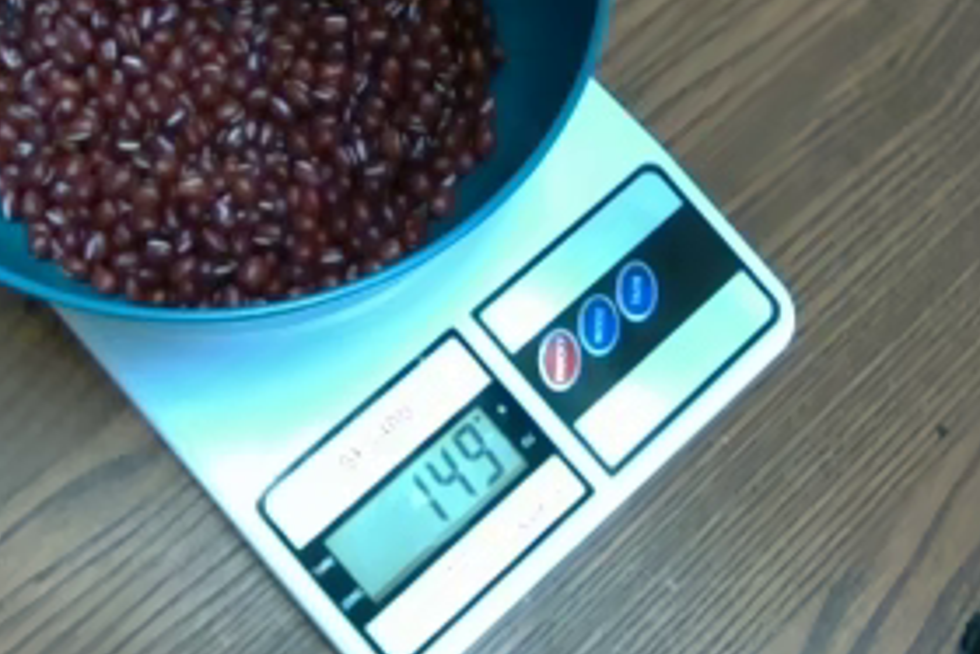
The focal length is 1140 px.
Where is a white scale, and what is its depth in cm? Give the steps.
Location: (418, 428)
Endpoints: (227, 512), (662, 154)
Size in pixels = sqrt((662 - 227)^2 + (512 - 154)^2) = 563 px
True size ≈ 15.0 cm
Distance = focal length * true size / size in pixels = 1140 * 15.0 / 563 = 30.4 cm
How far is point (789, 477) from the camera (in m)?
0.310
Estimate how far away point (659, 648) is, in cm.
29.5
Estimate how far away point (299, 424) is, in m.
0.287
